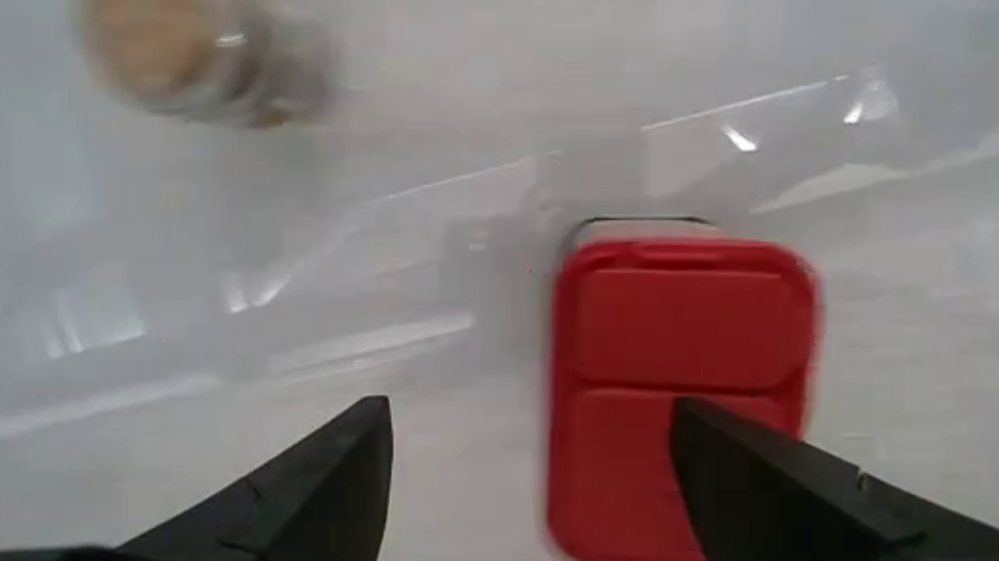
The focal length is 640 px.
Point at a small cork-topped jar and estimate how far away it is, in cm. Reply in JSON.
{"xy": [185, 41], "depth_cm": 14.6}
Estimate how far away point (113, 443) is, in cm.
24.7
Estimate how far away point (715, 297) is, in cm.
12.4
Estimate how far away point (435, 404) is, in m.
0.220
